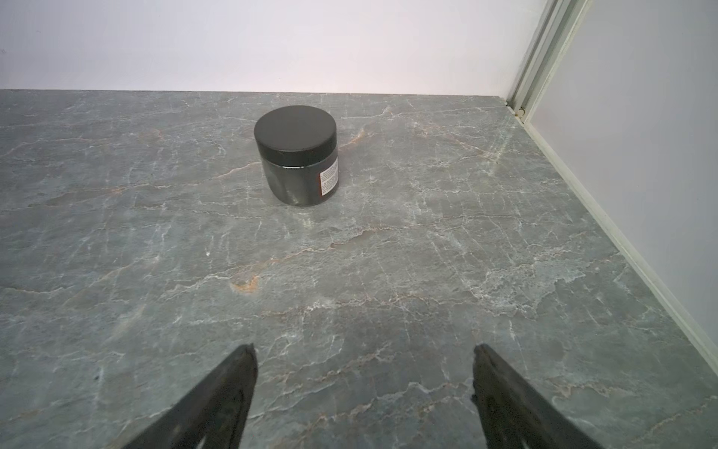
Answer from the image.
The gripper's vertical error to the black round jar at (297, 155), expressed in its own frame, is 0.041 m up.
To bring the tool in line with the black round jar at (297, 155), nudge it left.
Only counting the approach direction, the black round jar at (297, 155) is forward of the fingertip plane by 0.133 m.
